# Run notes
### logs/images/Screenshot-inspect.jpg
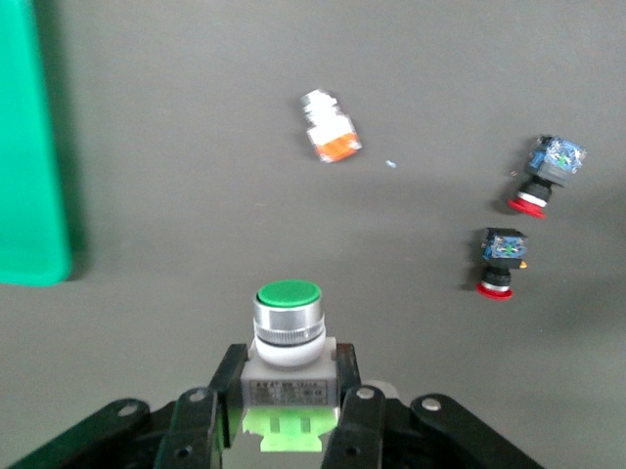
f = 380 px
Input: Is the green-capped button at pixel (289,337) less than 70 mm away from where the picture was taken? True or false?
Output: False
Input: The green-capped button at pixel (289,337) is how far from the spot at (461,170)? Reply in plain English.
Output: The distance is about 326 mm.
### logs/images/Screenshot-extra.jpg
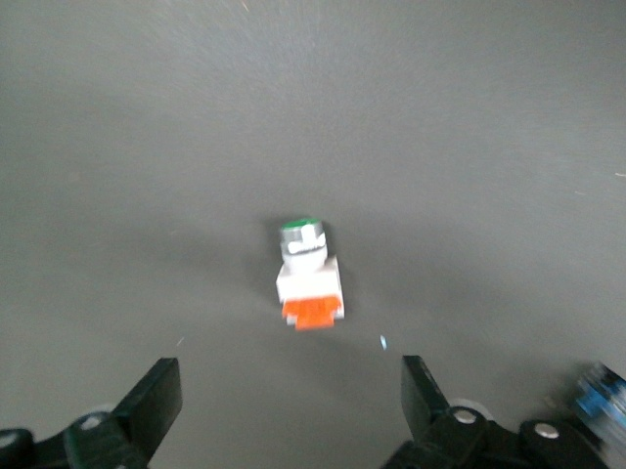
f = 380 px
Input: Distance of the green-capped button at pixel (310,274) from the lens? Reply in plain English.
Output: 229 mm, roughly.
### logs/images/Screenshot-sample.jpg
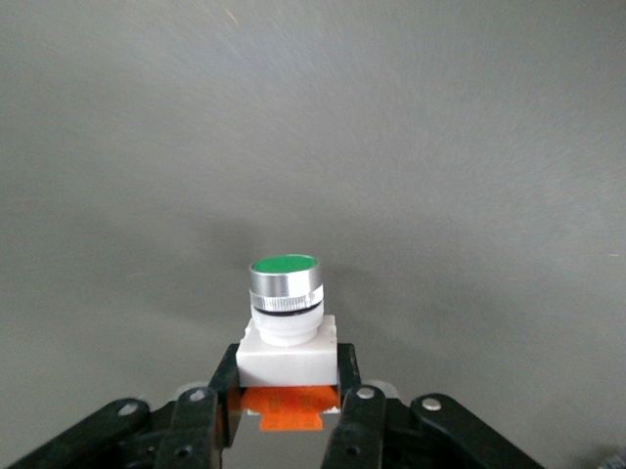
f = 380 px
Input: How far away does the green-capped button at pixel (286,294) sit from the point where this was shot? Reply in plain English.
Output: 139 mm from the camera.
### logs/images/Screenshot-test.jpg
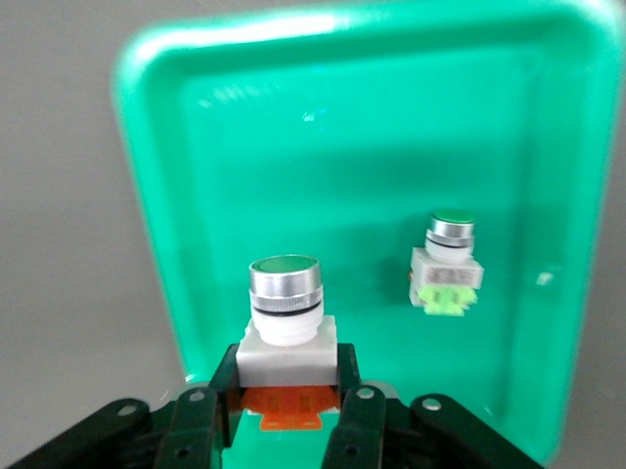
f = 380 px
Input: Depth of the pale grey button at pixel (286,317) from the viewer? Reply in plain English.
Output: The camera is 141 mm from the pale grey button at pixel (286,317).
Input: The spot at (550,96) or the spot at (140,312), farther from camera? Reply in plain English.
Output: the spot at (140,312)
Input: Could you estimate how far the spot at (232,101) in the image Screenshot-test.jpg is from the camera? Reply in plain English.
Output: I'd estimate 227 mm.
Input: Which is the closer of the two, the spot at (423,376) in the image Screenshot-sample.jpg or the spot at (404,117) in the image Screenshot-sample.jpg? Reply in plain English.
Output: The nearer one is the spot at (404,117) in the image Screenshot-sample.jpg.
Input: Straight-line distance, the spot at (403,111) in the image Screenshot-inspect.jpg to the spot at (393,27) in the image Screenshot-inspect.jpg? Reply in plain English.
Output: Looks like 75 mm.
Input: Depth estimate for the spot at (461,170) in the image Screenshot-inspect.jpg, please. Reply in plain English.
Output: 394 mm, roughly.
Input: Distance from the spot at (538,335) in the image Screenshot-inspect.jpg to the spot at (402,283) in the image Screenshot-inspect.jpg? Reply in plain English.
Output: Estimated: 193 mm.
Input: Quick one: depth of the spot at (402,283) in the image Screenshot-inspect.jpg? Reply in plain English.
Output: I'd estimate 449 mm.
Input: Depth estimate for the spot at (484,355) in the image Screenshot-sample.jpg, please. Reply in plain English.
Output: That's 213 mm.
